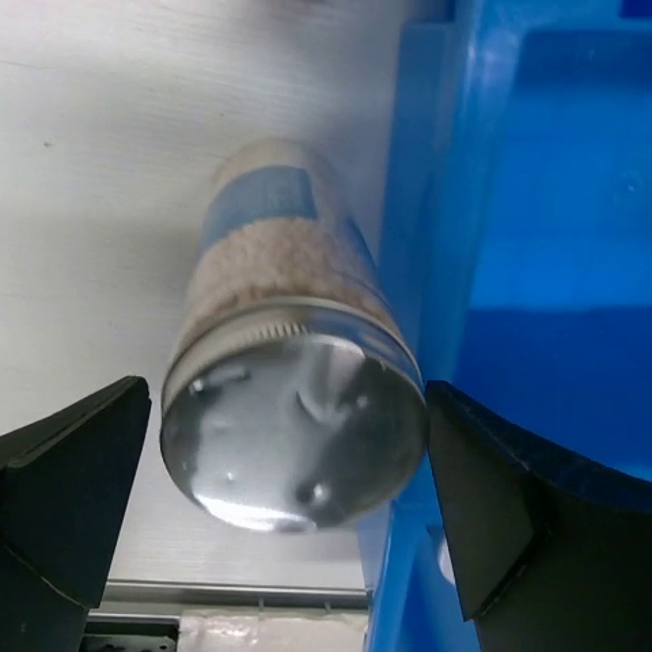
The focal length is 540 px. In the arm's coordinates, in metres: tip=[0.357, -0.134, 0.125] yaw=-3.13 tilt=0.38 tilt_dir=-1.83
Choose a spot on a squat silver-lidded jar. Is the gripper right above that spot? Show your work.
Squat silver-lidded jar: at (295, 413)
Going straight down, the gripper lands at: (283, 391)
Error right in the picture ≈ 0.001 m
Error up in the picture ≈ 0.019 m, after correcting for the viewing angle (in raw pixels, the point is below the landing spot)
Picture right, in the arm's axes = (cos(yaw), sin(yaw)) = (cos(-3.13), sin(-3.13)) = (-1.000, -0.012)
Picture up, in the arm's axes = (-sin(yaw), cos(yaw)) = (0.012, -1.000)
Move = error right · picture right + error up · picture up = 0.001 · (-1.000, -0.012) + 0.019 · (0.012, -1.000) = (-0.001, -0.019) m
Goal = tip + move = (0.357, -0.134) + (-0.001, -0.019) = (0.356, -0.153) m
Distance to move = √((-0.001)² + (-0.019)²) = 0.019 m
Lined up (within 0.02 m)? 0.019 < 0.02, so yes
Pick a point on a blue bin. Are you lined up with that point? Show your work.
Blue bin: at (564, 257)
Going straight down, the gripper lands at: (283, 391)
Error right in the picture ≈ 0.144 m
Error up in the picture ≈ -0.009 m, after correcting for the viewing angle (in raw pixels, the point is above the landing spot)
Picture right, in the arm's axes = (cos(yaw), sin(yaw)) = (cos(-3.13), sin(-3.13)) = (-1.000, -0.012)
Picture up, in the arm's axes = (-sin(yaw), cos(yaw)) = (0.012, -1.000)
Move = error right · picture right + error up · picture up = 0.144 · (-1.000, -0.012) + (-0.009) · (0.012, -1.000) = (-0.144, 0.007) m
Goal = tip + move = (0.357, -0.134) + (-0.144, 0.007) = (0.213, -0.127) m
Distance to move = √((-0.144)² + 0.007²) = 0.144 m
Lined up (within 0.02 m)? 0.144 ≥ 0.02, so no
